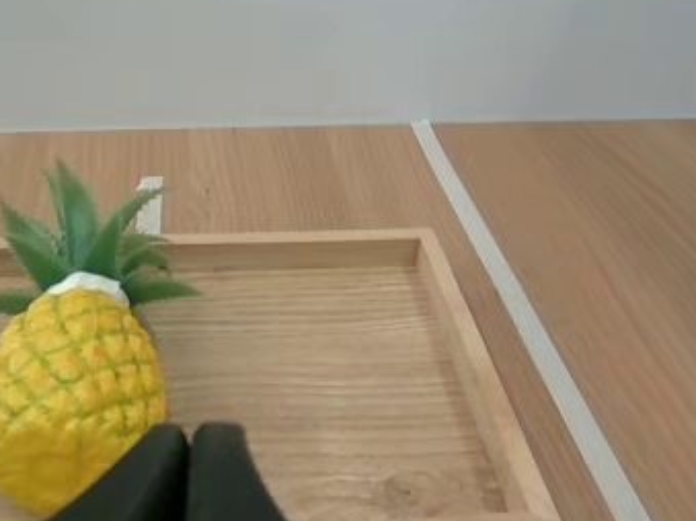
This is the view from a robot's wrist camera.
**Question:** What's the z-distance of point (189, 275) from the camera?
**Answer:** It's about 34.1 cm away.

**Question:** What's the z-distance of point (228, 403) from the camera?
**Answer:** It's about 28.4 cm away.

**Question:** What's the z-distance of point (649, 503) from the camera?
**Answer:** It's about 27.3 cm away.

